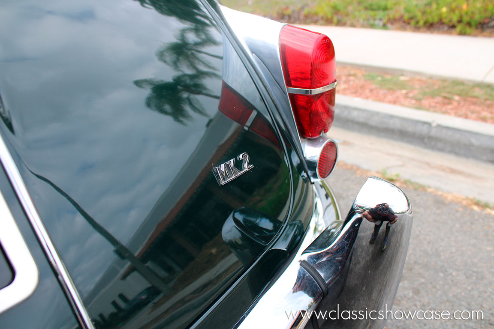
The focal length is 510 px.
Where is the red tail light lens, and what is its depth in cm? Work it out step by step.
Position in the image: (309, 78)
Edge pixels: (300, 28), (318, 136)
Apparent size = √((318 - 300)² + (136 - 28)²) = 109 px
True size ≈ 17.2 cm
Distance = focal length · true size / apparent size = 510 · 17.2 / 109 = 80.5 cm
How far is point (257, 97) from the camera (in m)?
0.763
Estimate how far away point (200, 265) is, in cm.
64.5
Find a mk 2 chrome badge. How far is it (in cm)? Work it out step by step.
Position in the image: (231, 169)
Edge pixels: (215, 178), (249, 158)
Apparent size = √((249 - 215)² + (178 - 158)²) = 39 px
True size ≈ 5.3 cm
Distance = focal length · true size / apparent size = 510 · 5.3 / 39 = 69.3 cm
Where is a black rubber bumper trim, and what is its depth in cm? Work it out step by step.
Position in the image: (315, 276)
Edge pixels: (303, 260), (327, 295)
Apparent size = √((327 - 303)² + (295 - 260)²) = 42 px
True size ≈ 5.7 cm
Distance = focal length · true size / apparent size = 510 · 5.7 / 42 = 69.2 cm
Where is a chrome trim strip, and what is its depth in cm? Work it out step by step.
Position in the image: (311, 91)
Edge pixels: (288, 91), (335, 87)
Apparent size = √((335 - 288)² + (91 - 87)²) = 47 px
True size ≈ 7.6 cm
Distance = focal length · true size / apparent size = 510 · 7.6 / 47 = 82.5 cm
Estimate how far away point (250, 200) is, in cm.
71.3
